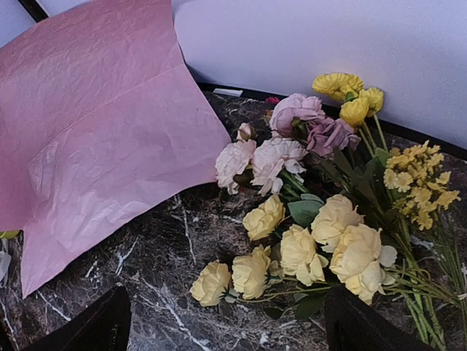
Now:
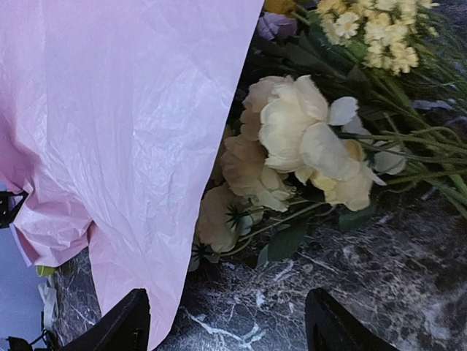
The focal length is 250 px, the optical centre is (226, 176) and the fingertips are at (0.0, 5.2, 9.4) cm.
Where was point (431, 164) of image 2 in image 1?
[407, 286]
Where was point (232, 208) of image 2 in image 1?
[268, 271]
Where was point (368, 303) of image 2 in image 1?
out of view
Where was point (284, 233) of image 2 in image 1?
[308, 302]
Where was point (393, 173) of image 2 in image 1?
[386, 284]
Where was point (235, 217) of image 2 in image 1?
[268, 278]
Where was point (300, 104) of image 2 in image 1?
[372, 248]
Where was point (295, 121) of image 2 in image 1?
[366, 258]
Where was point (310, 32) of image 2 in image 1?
[371, 161]
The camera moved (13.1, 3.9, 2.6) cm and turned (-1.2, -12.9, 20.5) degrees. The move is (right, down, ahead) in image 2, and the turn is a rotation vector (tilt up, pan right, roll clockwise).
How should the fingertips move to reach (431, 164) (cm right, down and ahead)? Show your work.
Same point in image 1: (407, 286)
Lens distortion: too large to triangulate
Estimated depth ≈ 13.5 cm
Right of the camera ≈ 14.4 cm
Down from the camera ≈ -0.8 cm
From the fingertips = (right, down, depth) - fingertips = (14.4, -0.8, 13.5) - (0.0, 5.2, 9.4) = (14.4, -6.0, 4.1) cm
Would the fingertips close on that exact spot? no
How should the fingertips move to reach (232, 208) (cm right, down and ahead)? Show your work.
Same point in image 1: (268, 271)
Lens distortion: small
Without the rotation = (268, 271) rotated by (1.2, 12.9, -20.5) degrees = (361, 240)
Disparity in x = 361 - 232 = 129 px
Pixels from centre = 361 - 226 = 135 px
Depth = (focal length * move right - pixels from centre * move ahead) / disparity = (250 * 13.1 - 135 * 2.6) / 129 = (3275 - 351) / 129 = 2924 / 129 = 22.7 cm
Right of the camera = (x - centre x) * depth / focal length = (232 - 226) * 22.7 / 250 = 0.5 cm
Down from the camera = (y - centre y) * depth / focal length = (208 - 176) * 22.7 / 250 = 2.9 cm
From the fingertips = (right, down, depth) - fingertips = (0.5, 2.9, 22.7) - (0.0, 5.2, 9.4) = (0.5, -2.3, 13.3) cm
Would the fingertips close on that exact spot? no
